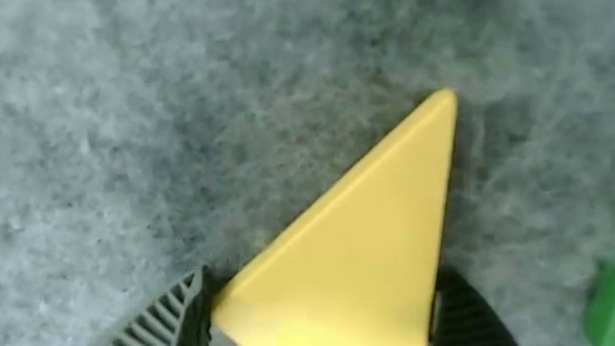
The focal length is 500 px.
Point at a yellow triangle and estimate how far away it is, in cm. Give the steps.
Pixel: (329, 306)
Edge pixels: (253, 260), (434, 283)
Apparent size = √((434 - 253)² + (283 - 260)²) = 182 px
Physical size ≈ 3.8 cm
Distance from the camera = focal length × physical size / apparent size = 500 × 3.8 / 182 = 10.4 cm
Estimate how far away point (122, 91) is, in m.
0.094
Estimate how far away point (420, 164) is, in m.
0.095
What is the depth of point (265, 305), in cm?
10.8
